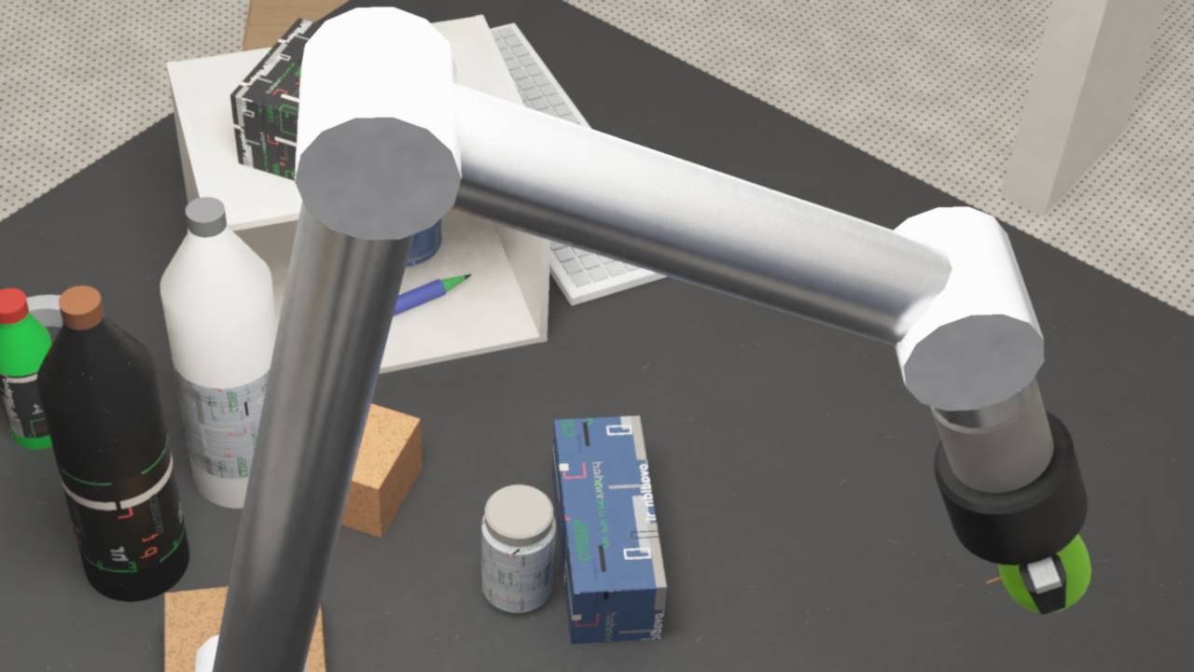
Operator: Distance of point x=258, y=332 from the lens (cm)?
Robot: 146 centimeters
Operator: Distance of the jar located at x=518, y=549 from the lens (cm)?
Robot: 147 centimeters
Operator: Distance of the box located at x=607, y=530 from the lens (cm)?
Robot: 150 centimeters
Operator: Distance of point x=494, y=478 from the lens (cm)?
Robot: 163 centimeters
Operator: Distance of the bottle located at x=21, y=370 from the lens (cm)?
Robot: 156 centimeters
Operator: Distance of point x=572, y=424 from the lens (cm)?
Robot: 158 centimeters
